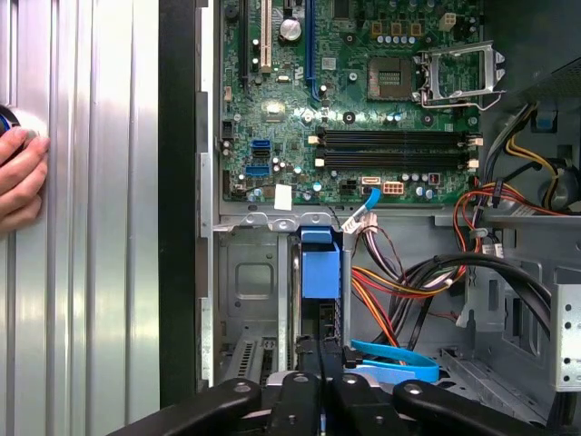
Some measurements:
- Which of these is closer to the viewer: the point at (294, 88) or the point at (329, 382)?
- The point at (329, 382).
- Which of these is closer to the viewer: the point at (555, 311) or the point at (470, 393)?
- The point at (555, 311).
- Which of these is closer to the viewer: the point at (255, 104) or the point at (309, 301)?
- The point at (309, 301).
